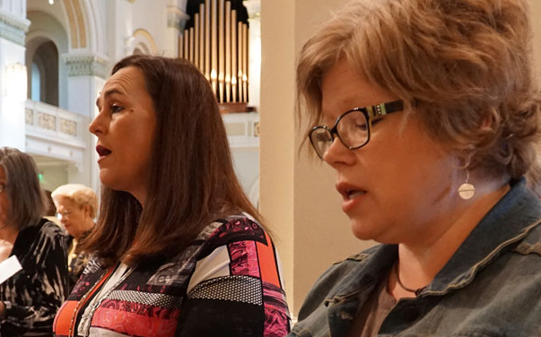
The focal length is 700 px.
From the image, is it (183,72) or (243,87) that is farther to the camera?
(243,87)

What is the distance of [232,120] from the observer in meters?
18.3

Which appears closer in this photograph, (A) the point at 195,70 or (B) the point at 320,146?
(B) the point at 320,146

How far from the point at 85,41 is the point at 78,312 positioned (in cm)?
1538

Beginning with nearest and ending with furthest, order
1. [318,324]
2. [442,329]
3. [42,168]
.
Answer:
[442,329]
[318,324]
[42,168]

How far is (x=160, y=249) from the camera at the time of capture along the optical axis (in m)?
1.68

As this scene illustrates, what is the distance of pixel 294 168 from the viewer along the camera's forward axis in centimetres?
253

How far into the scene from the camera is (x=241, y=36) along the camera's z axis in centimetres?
1902

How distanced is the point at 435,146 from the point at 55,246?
2.42 meters

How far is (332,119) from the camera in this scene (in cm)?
111

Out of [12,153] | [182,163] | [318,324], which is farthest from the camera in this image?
[12,153]

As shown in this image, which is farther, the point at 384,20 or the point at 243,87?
the point at 243,87

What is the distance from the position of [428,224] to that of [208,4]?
19.0 m

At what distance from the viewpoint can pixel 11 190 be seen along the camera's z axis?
3219 mm

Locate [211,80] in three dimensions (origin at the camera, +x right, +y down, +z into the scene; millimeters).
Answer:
(-1600, -2386, 18788)

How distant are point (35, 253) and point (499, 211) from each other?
8.11 ft

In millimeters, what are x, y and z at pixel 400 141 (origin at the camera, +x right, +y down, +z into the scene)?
(191, -40, 1028)

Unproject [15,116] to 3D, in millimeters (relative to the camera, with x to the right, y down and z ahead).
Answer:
(-5110, -1035, 13859)

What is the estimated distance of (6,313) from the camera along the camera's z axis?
283 centimetres

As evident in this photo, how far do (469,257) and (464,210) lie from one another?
0.27ft

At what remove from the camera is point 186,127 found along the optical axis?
1.85 metres

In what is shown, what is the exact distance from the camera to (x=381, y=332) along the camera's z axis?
40.7 inches

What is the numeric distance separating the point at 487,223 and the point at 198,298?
79 cm
